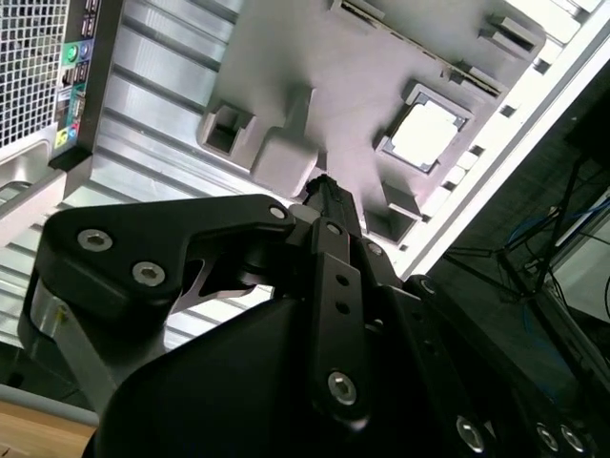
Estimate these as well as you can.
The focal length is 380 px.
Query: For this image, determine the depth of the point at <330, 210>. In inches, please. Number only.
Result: 5.7
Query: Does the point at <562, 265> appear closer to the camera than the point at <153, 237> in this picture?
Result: nope
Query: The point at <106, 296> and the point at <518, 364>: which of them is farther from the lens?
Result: point at <518, 364>
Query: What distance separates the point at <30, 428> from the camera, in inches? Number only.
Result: 31.8
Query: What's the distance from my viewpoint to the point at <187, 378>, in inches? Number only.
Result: 2.4
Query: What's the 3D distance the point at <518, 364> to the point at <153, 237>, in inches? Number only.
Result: 79.1
